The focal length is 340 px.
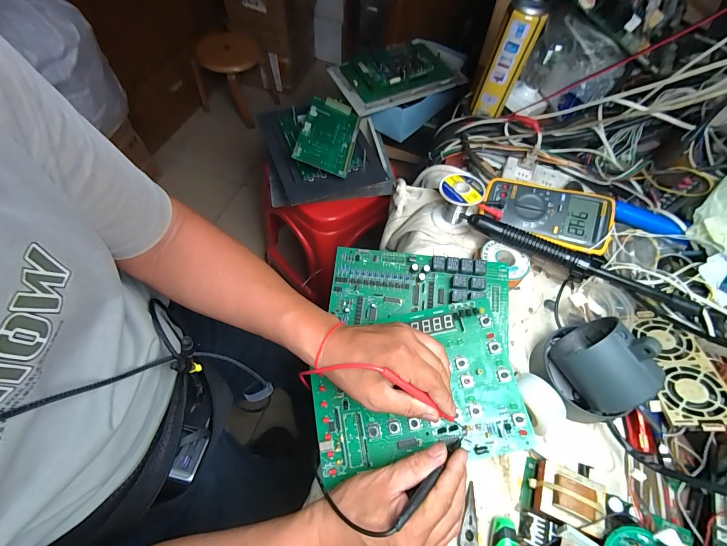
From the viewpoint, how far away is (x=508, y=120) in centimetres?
60.6

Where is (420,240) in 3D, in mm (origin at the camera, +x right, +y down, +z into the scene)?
(88, -50, 516)

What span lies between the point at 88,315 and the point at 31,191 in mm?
114

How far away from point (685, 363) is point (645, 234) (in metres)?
0.197

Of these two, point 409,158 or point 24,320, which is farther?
point 409,158

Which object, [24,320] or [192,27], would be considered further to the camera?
[192,27]

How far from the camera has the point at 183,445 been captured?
1.221 feet

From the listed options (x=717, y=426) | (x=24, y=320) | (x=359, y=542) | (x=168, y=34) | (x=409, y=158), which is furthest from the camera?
(x=168, y=34)

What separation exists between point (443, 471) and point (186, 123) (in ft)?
5.654

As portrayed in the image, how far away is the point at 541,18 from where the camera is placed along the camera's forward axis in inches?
20.78

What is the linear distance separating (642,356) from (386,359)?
0.254 metres

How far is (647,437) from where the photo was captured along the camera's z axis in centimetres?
38.0

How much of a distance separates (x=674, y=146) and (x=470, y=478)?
665mm

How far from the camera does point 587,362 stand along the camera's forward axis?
36.2 centimetres

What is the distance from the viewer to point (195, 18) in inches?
49.34

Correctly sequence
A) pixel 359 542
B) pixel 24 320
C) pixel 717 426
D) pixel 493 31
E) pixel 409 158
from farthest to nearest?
1. pixel 409 158
2. pixel 493 31
3. pixel 717 426
4. pixel 359 542
5. pixel 24 320

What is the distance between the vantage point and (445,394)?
0.317 m

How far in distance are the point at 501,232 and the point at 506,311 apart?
0.366ft

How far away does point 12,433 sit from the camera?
0.231m

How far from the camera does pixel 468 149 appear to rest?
0.617 m

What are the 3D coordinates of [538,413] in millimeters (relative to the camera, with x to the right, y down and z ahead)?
(189, 151, 366)

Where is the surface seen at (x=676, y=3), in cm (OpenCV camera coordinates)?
(58.7, -50.4, 63.8)

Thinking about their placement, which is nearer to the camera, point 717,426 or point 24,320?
point 24,320
